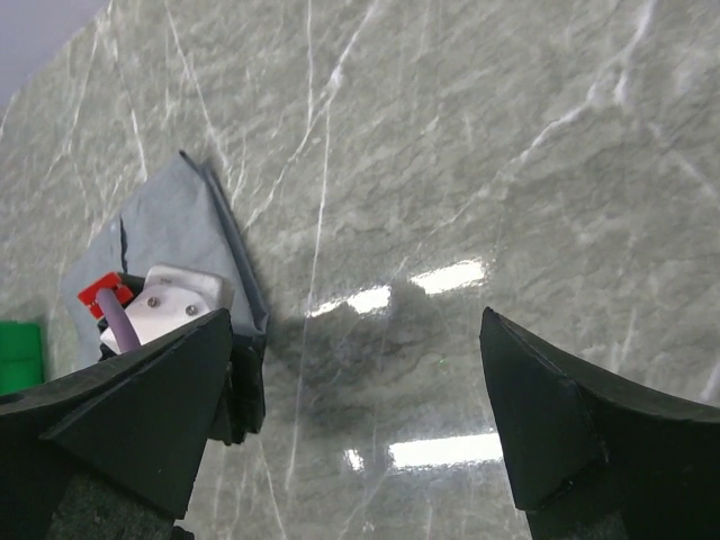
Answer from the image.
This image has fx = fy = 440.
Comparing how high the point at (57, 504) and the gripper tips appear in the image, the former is lower.
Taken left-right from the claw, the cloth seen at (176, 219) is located 18 centimetres to the left.
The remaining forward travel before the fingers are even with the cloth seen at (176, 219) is 23 centimetres.
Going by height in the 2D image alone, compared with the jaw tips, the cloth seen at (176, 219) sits higher.
